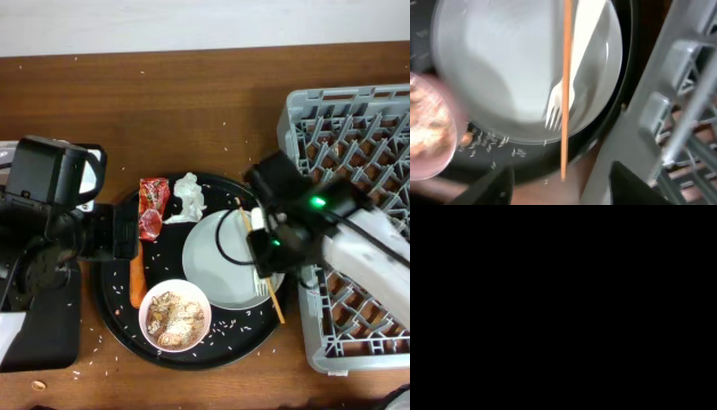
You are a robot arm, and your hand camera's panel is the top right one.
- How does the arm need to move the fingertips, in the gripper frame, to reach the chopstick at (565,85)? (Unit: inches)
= right: 0.3, up: 0.4, forward: 4.0
